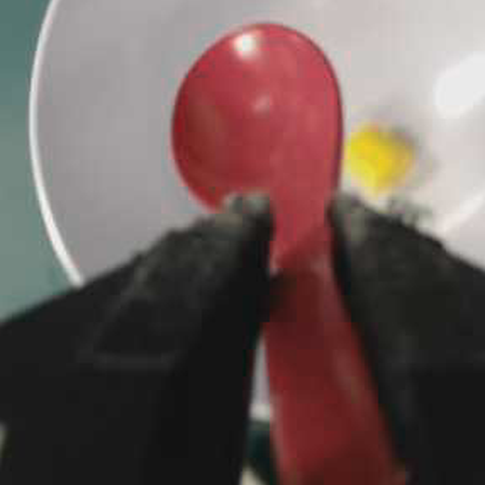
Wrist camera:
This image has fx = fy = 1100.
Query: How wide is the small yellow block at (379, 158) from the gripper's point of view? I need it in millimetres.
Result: 18 millimetres.
